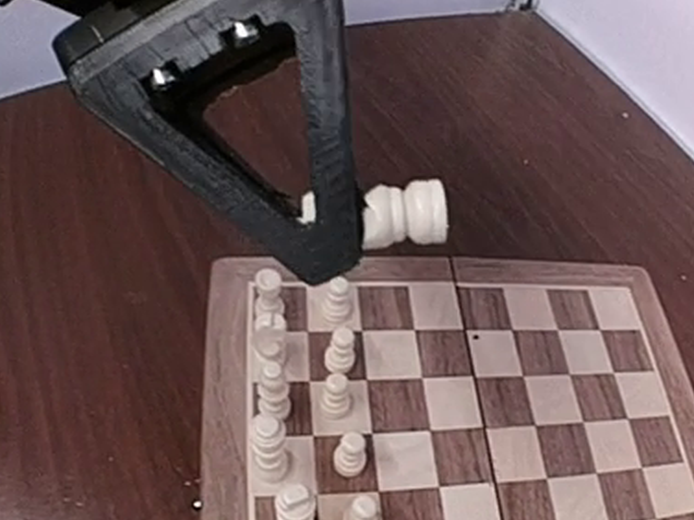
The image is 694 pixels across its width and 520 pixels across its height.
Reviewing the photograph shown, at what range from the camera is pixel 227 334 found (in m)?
0.334

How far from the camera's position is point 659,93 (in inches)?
23.16

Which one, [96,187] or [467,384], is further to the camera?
[96,187]

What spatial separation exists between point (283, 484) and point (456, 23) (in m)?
0.528

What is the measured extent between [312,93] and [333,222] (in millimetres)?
32

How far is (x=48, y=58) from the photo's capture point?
51.4 centimetres

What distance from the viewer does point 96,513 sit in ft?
0.936

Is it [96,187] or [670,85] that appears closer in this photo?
[96,187]

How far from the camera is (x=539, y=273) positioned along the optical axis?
1.255 feet

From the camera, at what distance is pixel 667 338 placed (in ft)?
1.188

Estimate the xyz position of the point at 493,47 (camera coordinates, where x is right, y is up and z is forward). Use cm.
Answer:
(14.7, 22.3, 61.3)

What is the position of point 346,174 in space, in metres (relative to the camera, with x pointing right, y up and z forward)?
(0.000, 0.020, 0.149)

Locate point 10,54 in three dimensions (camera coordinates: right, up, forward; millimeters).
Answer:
(-306, 187, 492)

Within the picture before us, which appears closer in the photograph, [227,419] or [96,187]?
[227,419]

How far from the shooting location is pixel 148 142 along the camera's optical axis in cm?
13.9

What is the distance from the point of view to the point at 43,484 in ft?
0.956

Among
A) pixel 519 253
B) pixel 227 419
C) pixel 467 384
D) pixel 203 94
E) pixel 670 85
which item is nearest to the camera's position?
pixel 203 94

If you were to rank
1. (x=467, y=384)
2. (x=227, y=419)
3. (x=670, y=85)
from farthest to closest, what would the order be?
(x=670, y=85) > (x=467, y=384) > (x=227, y=419)

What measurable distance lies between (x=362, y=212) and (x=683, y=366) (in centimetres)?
32.7

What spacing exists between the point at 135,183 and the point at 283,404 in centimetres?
22.1

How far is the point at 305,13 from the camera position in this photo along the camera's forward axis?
0.426 feet

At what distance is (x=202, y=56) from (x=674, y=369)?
1.103ft

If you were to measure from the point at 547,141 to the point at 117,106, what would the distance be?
45.1 centimetres
